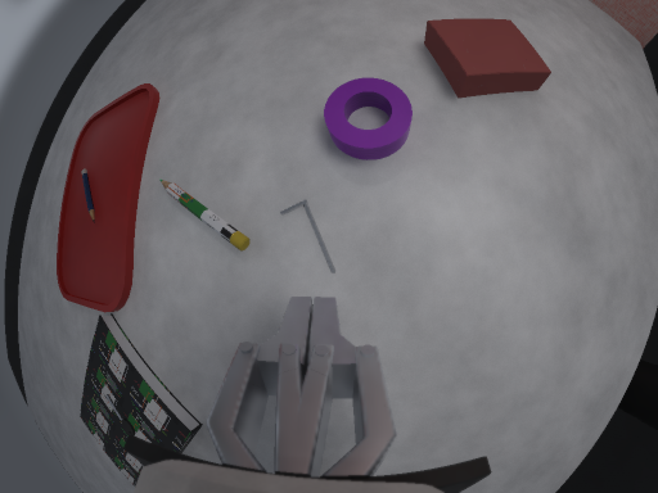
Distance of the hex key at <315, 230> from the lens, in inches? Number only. 6.8
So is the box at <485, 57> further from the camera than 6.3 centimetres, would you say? Yes
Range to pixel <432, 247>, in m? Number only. 0.160
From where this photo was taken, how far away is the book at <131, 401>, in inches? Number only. 7.0
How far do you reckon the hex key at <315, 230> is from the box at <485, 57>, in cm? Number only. 18.2
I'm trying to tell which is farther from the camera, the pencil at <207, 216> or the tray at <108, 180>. tray
